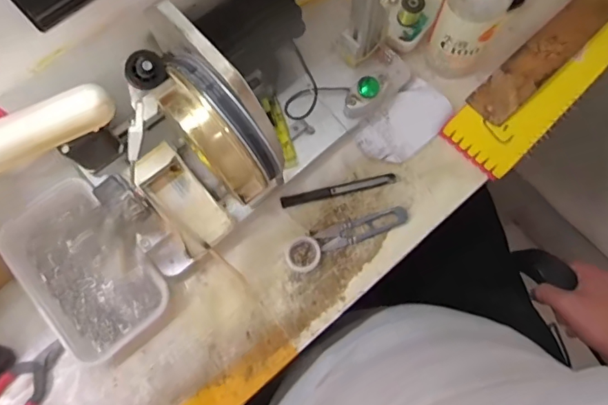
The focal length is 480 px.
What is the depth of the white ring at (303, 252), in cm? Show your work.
Opposite edges: (303, 236), (303, 273)
True size parallel to the image plane ≈ 3.7 cm
Apparent size = 273 − 236 = 37 px
Distance = focal length × true size ÷ apparent size = 480 × 3.7 ÷ 37 = 48.0 cm
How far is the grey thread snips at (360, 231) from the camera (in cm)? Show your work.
Opposite edges: (318, 243), (408, 213)
True size parallel to the image plane ≈ 9.8 cm
Apparent size = √((408 − 318)² + (243 − 213)²) = 95 px
Distance = focal length × true size ÷ apparent size = 480 × 9.8 ÷ 95 = 49.5 cm
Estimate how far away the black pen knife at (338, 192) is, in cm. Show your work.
Opposite edges: (280, 203), (396, 177)
True size parallel to the image plane ≈ 12.6 cm
Apparent size = √((396 − 280)² + (203 − 177)²) = 119 px
Distance = focal length × true size ÷ apparent size = 480 × 12.6 ÷ 119 = 50.8 cm
